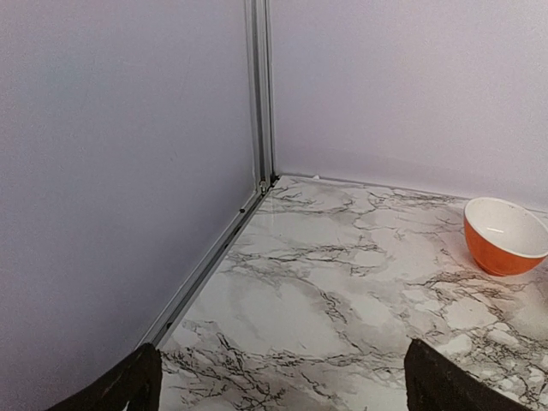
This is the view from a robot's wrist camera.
lens-to-spot at pixel (187, 74) distance: 29.2 centimetres
d(the spot at pixel (336, 68), the spot at pixel (328, 384)): 42.5 centimetres
the spot at pixel (336, 68) depth (from camera): 41.5 centimetres
